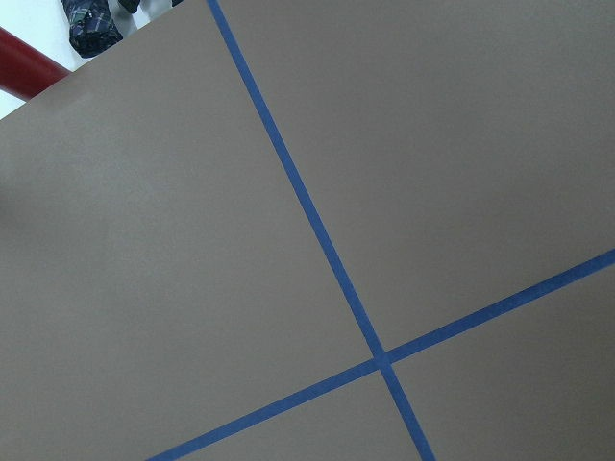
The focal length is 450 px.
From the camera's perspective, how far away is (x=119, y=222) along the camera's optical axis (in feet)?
1.448

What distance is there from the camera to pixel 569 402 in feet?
1.086

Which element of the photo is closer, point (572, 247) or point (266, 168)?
point (572, 247)

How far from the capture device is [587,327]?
334mm

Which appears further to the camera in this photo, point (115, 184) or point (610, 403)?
point (115, 184)

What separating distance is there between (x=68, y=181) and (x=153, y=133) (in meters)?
0.105

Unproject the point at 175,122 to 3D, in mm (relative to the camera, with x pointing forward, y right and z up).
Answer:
(441, -131, 109)

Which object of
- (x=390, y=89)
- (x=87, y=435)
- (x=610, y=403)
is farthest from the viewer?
(x=87, y=435)

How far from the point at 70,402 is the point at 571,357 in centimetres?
44.3

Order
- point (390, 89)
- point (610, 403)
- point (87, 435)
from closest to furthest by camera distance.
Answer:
point (610, 403)
point (390, 89)
point (87, 435)

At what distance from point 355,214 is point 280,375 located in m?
0.153

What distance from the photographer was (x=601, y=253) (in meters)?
0.338

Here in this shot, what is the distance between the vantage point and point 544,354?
0.339 metres

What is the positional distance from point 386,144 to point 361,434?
0.799ft

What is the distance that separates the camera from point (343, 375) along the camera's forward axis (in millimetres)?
372

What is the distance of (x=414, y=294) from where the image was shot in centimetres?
36.7

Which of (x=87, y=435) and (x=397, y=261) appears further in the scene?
(x=87, y=435)

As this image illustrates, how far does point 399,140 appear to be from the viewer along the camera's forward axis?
0.386m

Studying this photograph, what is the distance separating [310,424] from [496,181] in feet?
0.828

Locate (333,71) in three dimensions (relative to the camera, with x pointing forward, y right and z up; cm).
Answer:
(40.8, 2.4, 14.8)

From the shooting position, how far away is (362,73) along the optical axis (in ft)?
1.317

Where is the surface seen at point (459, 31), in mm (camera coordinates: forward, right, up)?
(385, 131, 174)

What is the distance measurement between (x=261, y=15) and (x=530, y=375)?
1.296ft
